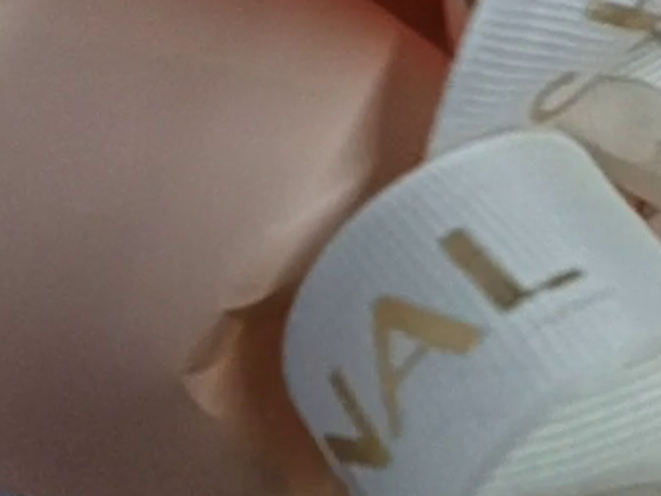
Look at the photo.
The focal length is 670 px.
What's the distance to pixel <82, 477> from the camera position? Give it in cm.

roughly 7.9 centimeters

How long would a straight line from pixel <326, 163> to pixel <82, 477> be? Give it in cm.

roughly 5.0 centimeters

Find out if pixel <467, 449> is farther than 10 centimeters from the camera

nope

